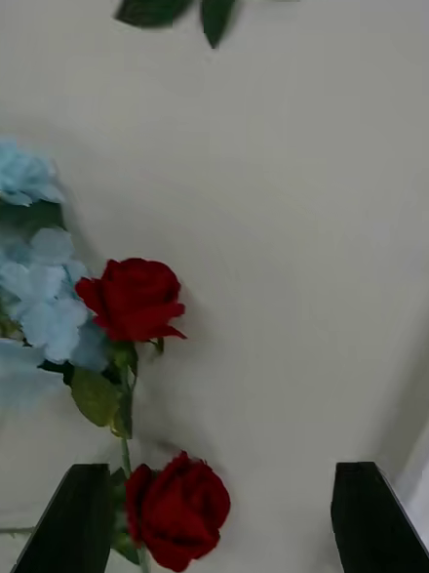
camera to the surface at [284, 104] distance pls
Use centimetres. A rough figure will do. Roughly 32 centimetres from the viewpoint.
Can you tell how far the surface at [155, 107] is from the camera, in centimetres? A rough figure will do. Estimated at 34 centimetres.
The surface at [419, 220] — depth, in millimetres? 307 millimetres.
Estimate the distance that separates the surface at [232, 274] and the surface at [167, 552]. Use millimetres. roughly 222 millimetres
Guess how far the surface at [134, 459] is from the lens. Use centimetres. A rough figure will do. 36 centimetres or so.
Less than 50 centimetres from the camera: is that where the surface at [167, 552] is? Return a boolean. true
